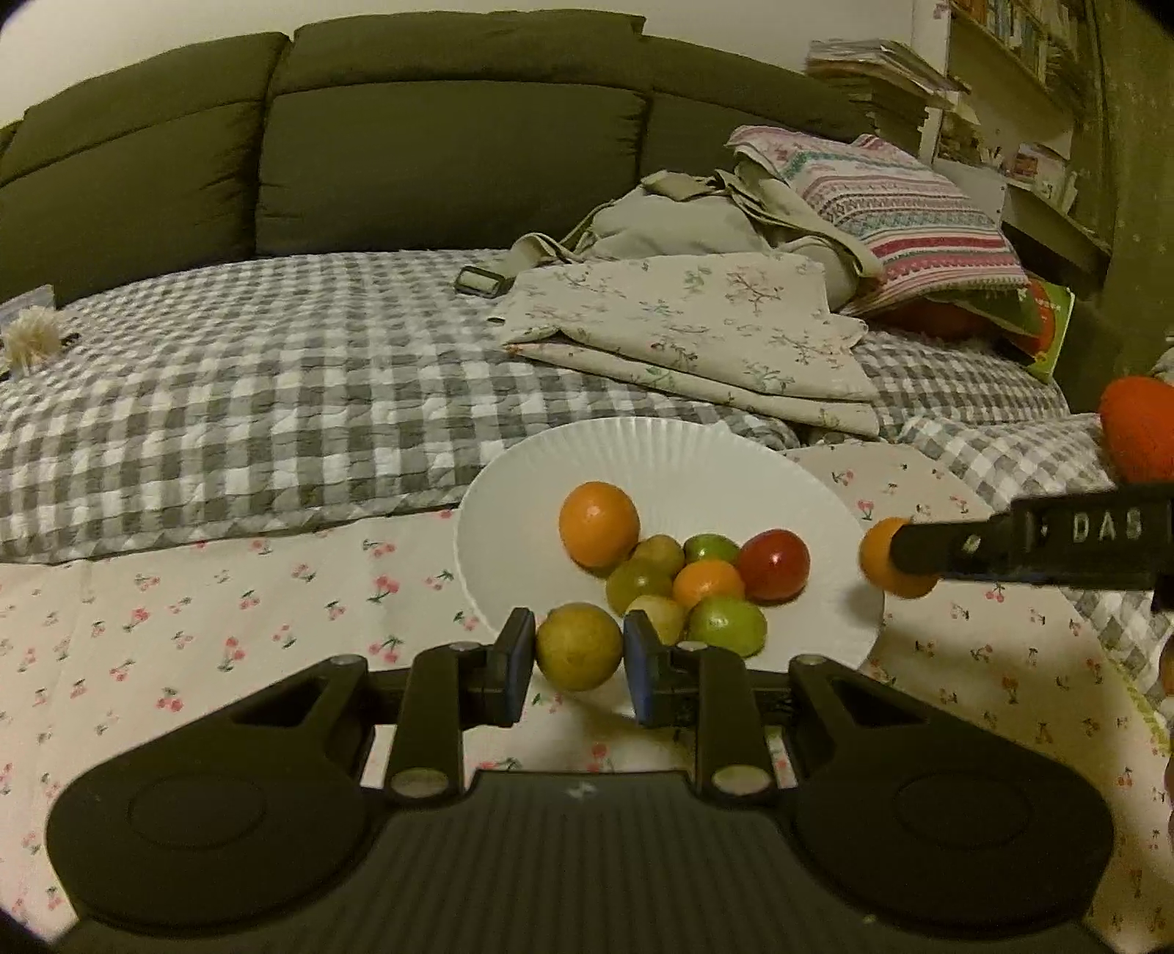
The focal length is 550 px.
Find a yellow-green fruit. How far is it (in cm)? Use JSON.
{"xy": [577, 643], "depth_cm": 13.8}
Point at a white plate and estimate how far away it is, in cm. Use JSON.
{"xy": [690, 478], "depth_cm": 32.5}
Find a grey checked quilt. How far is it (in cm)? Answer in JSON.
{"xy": [303, 392], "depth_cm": 30.3}
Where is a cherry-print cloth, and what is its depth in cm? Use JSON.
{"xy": [1017, 671], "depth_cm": 22.7}
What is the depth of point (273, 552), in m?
0.268
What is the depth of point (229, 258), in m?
0.616
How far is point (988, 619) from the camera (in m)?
0.255
